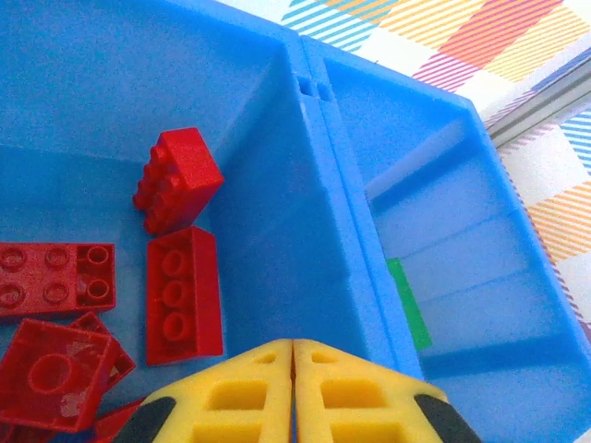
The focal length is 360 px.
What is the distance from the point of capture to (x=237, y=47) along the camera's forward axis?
0.161 meters

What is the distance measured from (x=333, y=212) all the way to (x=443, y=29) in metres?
0.302

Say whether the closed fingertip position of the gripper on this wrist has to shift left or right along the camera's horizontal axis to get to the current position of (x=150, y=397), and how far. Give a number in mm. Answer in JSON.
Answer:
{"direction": "left", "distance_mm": 25}

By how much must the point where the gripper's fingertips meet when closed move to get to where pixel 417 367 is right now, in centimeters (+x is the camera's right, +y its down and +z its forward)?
(4.1, 1.3, 2.7)

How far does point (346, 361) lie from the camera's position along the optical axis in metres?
0.076

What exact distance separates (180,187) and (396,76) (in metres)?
0.142

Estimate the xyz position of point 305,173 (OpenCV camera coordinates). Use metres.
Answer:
(0.006, -0.020, 0.146)

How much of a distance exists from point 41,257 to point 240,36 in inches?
5.01

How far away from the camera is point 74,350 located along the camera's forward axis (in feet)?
0.445

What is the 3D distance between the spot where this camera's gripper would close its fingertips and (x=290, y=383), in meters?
0.025

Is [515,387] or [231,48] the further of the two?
[515,387]

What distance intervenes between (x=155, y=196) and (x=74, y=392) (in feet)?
0.286

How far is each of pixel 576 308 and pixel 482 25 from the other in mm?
404

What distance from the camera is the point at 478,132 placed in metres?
0.238

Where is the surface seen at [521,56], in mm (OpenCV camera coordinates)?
(266, -191, 413)

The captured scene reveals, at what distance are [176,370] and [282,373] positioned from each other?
4.95 inches

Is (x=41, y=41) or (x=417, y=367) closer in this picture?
(x=417, y=367)

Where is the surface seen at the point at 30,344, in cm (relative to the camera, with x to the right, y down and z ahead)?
(-9.4, 4.4, 13.0)

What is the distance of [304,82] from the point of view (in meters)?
0.162

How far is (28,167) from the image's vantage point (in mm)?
181

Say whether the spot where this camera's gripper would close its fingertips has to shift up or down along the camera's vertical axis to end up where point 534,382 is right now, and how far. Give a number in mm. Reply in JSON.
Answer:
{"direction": "down", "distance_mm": 56}

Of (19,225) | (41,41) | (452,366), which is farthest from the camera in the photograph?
(452,366)

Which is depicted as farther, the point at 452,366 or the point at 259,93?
the point at 452,366

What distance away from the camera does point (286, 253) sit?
0.154 metres

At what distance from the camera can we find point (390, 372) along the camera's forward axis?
0.234 feet

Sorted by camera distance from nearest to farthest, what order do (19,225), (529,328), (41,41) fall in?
(41,41)
(19,225)
(529,328)

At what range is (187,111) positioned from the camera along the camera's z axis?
18.8 centimetres
